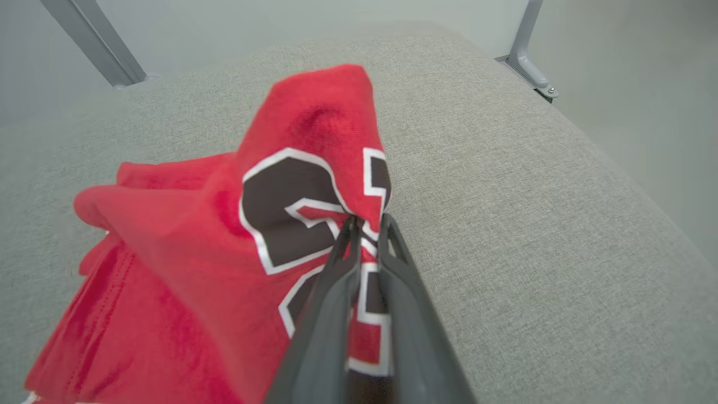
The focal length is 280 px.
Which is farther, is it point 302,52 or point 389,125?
point 302,52

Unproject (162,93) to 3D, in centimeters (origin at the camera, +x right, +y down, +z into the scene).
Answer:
(-20.3, -11.1, 28.3)

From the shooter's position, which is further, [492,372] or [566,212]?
[566,212]

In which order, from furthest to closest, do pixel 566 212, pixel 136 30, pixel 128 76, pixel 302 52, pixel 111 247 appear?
pixel 128 76
pixel 136 30
pixel 302 52
pixel 566 212
pixel 111 247

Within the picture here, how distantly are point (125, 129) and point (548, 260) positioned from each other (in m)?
0.363

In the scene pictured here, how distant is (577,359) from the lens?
0.491ft

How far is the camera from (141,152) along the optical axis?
0.231 metres

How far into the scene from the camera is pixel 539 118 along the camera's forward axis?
25.3 centimetres

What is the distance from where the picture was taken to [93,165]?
0.734 ft

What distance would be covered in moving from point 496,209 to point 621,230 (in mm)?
90

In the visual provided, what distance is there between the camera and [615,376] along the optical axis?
0.144 meters

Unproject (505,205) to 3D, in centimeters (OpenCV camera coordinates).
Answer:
(10.9, 0.4, 20.5)

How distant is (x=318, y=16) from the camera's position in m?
0.593

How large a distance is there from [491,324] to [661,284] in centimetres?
12.0

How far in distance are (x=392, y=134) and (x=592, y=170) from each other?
0.550 ft

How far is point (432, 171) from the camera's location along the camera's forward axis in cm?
21.9

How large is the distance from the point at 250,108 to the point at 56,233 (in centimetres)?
17.5

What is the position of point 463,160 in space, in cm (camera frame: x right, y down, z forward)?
(8.6, -3.3, 22.6)

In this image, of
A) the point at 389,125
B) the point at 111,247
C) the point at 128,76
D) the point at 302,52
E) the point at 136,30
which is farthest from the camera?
the point at 128,76

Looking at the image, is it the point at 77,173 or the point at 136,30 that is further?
the point at 136,30

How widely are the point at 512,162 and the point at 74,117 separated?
0.417 meters

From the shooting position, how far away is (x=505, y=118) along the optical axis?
0.252 meters

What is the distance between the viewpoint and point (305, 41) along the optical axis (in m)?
0.346
